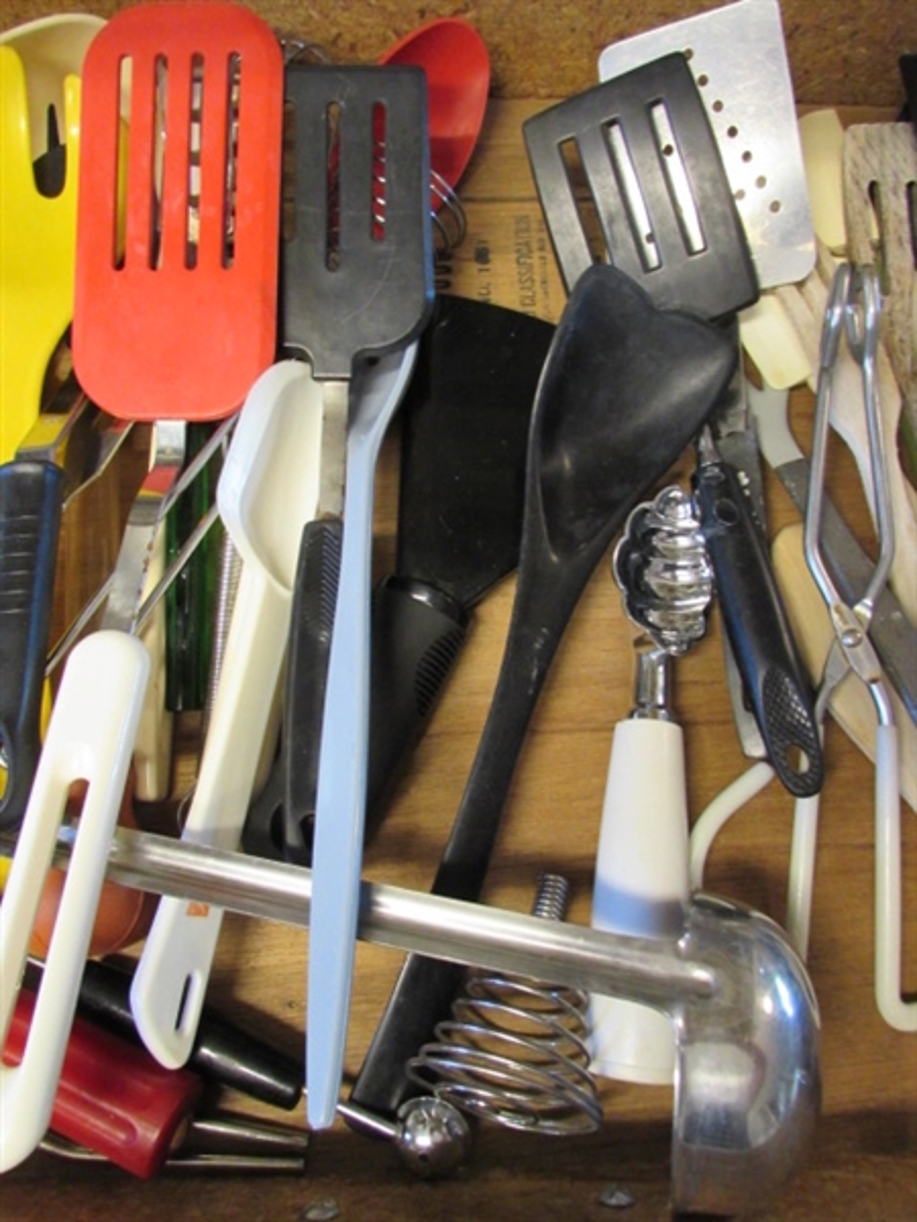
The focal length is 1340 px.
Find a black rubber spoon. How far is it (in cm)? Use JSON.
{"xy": [565, 534], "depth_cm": 46.6}
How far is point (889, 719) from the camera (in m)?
0.458
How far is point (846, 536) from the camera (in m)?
0.486
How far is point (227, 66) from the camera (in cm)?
45.5
